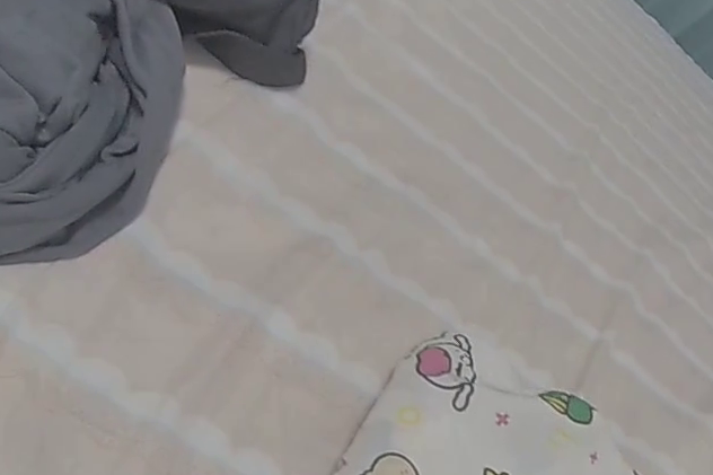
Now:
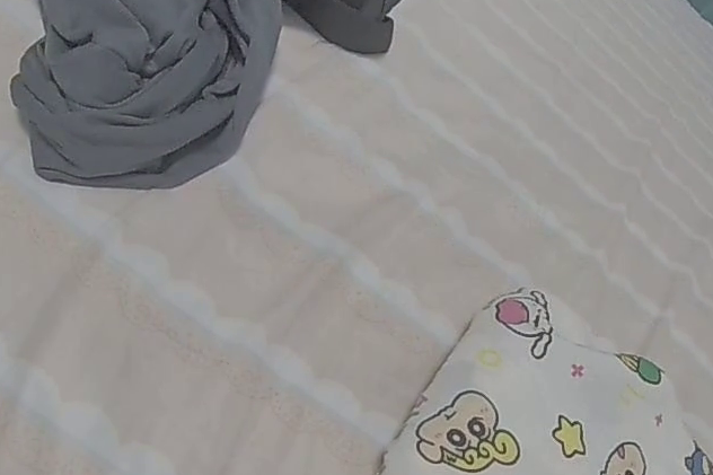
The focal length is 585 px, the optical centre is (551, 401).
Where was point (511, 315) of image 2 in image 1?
[432, 365]
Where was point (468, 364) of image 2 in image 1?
[388, 424]
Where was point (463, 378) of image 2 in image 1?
[382, 439]
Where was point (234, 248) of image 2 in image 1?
[143, 318]
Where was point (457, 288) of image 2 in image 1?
[380, 333]
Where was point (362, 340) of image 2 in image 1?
[281, 402]
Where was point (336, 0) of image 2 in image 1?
[243, 36]
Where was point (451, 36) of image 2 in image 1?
[373, 59]
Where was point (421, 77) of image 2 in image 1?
[340, 107]
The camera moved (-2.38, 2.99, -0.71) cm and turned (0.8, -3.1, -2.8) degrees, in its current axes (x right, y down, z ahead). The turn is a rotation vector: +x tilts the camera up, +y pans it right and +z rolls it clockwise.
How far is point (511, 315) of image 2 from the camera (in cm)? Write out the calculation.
Same point in image 1: (432, 365)
Lens distortion: small
With the camera's turn undone = (432, 365) rotated by (-0.8, 3.1, 2.8) degrees = (466, 369)
Disparity in y = 369 - 315 = 54 px
Pixels from centre = 369 - 401 = -32 px
Depth = (focal length * move down - pixels from centre * move ahead) / disparity = (585 * 2.99 - (-32) * (-0.71)) / 54 = (1749.15 - 22.72) / 54 = 1726.43 / 54 = 32.0 cm
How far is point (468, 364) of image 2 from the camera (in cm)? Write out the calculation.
Same point in image 1: (388, 424)
Lens distortion: small
With the camera's turn undone = (388, 424) rotated by (-0.8, 3.1, 2.8) degrees = (420, 425)
Disparity in y = 425 - 364 = 61 px
Pixels from centre = 425 - 401 = 24 px
Depth = (focal length * move down - pixels from centre * move ahead) / disparity = (585 * 2.99 - 24 * (-0.71)) / 61 = (1749.15 - (-17.04)) / 61 = 1766.19 / 61 = 29.0 cm
